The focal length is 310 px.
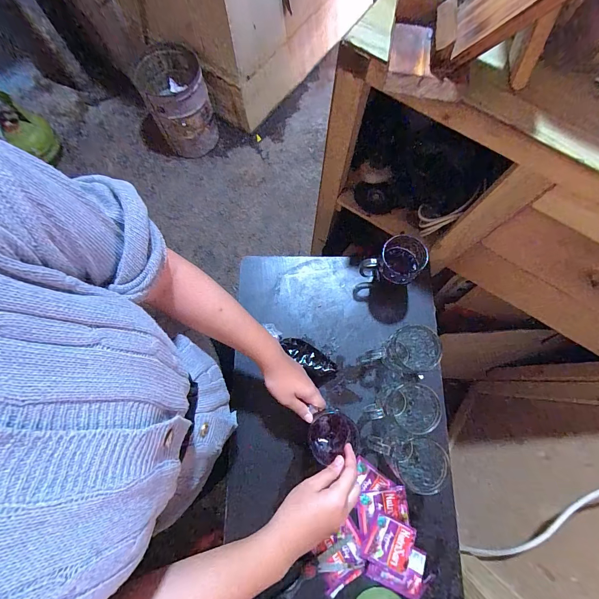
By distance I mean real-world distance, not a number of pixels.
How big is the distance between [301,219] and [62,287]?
1.27 metres

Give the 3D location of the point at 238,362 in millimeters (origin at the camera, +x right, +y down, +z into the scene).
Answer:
(-114, 118, 581)

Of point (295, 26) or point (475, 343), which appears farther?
point (295, 26)

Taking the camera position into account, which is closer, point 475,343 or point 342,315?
point 342,315

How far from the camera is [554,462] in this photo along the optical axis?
69.1cm

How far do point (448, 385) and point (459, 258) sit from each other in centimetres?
67.3

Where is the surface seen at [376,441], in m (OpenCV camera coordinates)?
(0.137, 0.254, 0.554)

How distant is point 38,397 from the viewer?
0.571 ft

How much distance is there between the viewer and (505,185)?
44.5cm

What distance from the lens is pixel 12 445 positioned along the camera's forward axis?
16.2 cm

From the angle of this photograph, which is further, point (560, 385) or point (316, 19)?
point (316, 19)

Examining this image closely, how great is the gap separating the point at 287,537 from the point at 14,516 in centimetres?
27.2

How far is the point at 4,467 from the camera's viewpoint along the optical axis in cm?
15.9

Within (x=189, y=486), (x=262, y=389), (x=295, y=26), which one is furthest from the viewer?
(x=295, y=26)

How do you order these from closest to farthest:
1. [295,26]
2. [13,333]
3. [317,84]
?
1. [13,333]
2. [295,26]
3. [317,84]

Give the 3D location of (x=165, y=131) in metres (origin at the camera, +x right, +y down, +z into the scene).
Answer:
(-0.592, -0.742, 1.368)

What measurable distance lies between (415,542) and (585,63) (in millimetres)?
724

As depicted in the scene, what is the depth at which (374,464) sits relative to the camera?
1.788ft

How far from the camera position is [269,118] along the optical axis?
4.968ft

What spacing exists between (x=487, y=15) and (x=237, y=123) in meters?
1.32

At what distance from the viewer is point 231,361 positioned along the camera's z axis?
0.58 m

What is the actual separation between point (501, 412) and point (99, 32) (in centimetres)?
206.5

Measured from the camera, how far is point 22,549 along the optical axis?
0.16m
